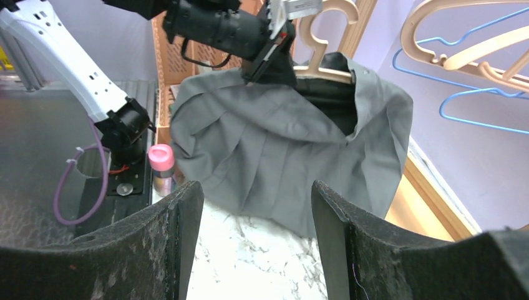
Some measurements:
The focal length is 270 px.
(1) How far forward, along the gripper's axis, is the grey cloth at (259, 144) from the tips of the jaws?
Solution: 10 inches in the pointing direction.
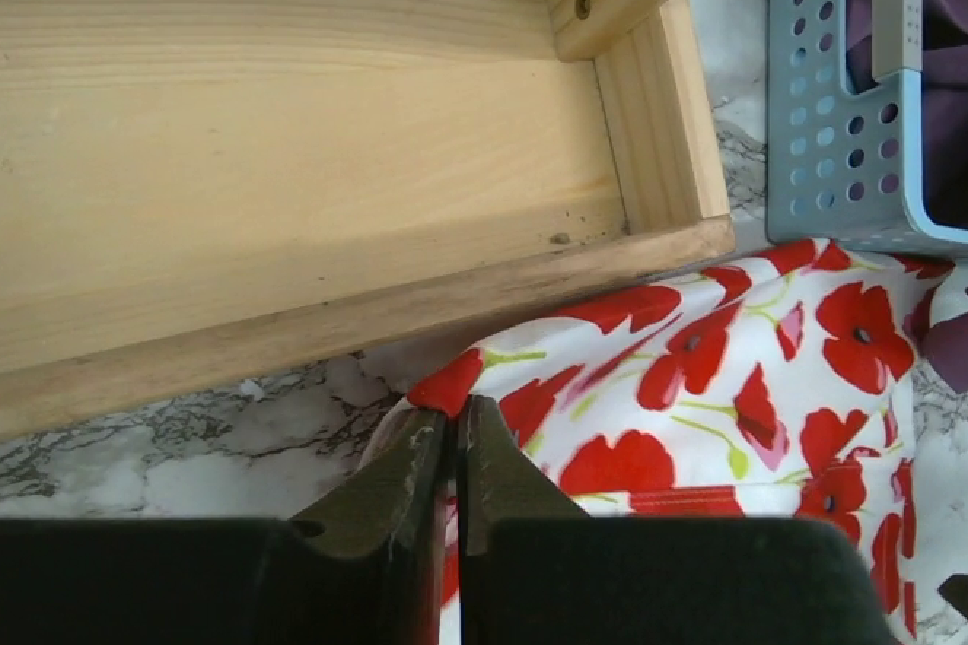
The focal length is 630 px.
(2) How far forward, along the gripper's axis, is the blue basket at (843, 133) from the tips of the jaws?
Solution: 6 inches in the pointing direction.
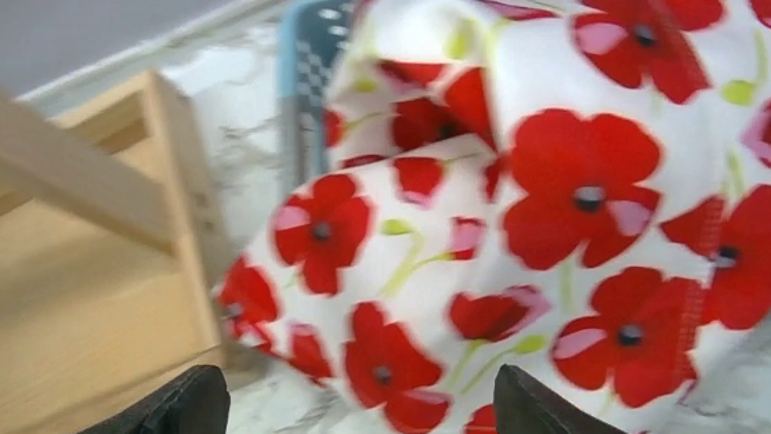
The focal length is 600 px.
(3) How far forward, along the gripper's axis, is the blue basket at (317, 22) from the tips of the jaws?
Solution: 11 inches in the pointing direction.
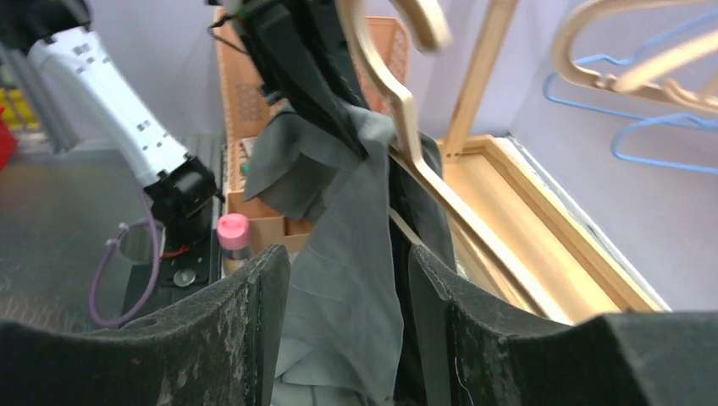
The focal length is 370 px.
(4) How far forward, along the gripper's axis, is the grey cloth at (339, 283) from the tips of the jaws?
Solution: 3 inches in the pointing direction.
